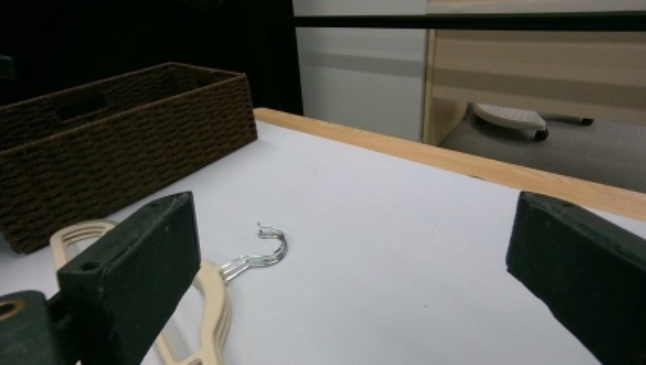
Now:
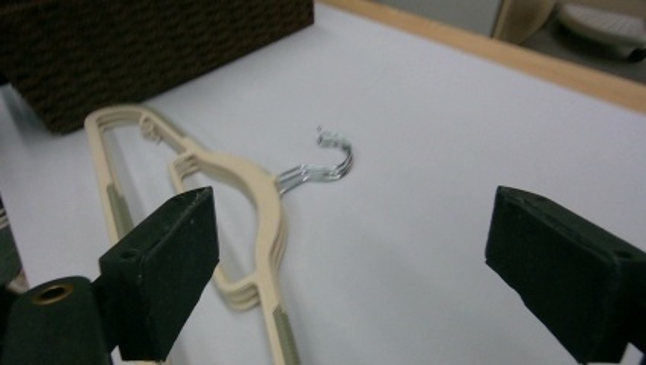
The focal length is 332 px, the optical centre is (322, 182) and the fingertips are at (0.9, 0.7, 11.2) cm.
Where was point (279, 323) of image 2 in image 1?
out of view
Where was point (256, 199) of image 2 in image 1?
[203, 287]
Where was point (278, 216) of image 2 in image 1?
[222, 299]
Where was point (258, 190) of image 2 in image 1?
[205, 279]
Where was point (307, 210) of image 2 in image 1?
[248, 293]
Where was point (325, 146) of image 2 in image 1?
[264, 237]
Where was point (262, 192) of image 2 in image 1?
[209, 280]
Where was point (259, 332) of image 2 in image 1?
out of view
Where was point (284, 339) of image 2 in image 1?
out of view
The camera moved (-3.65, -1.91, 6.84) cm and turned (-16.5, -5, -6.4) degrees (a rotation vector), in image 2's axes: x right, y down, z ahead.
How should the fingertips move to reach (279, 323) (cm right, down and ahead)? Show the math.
Match in image 1: out of view, so can't triangulate
Depth by eye ≈ 20.7 cm
Right of the camera = (x − centre x) × depth / focal length = (279 − 322) × 20.7 / 332 = -2.7 cm
Down from the camera = (y − centre y) × depth / focal length = (323 − 182) × 20.7 / 332 = 8.8 cm
Offset = (right, down, depth) − fingertips = (-2.7, 8.8, 20.7) − (0.9, 0.7, 11.2) = (-3.6, 8.1, 9.5) cm
If I closed now, would that point be between the fingertips? no
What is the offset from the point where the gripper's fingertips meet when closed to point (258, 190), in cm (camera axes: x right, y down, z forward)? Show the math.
Match in image 1: (205, 279)
Lens distortion: small
Without the rotation = (205, 279) rotated by (16.5, 5, 6.4) degrees = (236, 169)
Disparity in x = 236 − 258 = -22 px
Pixels from centre = 236 − 322 = -86 px
Depth = (focal length × move right − pixels from centre × move ahead) / disparity = (332 × (-3.65) − (-86) × 6.84) / (-22) = (-1211.8 − (-588.24)) / (-22) = -623.56 / (-22) = 28.3 cm
Right of the camera = (x − centre x) × depth / focal length = (258 − 322) × 28.3 / 332 = -5.5 cm
Down from the camera = (y − centre y) × depth / focal length = (190 − 182) × 28.3 / 332 = 0.7 cm
Offset = (right, down, depth) − fingertips = (-5.5, 0.7, 28.3) − (0.9, 0.7, 11.2) = (-6.4, 0.0, 17.1) cm
If I closed now, would that point be between the fingertips? no
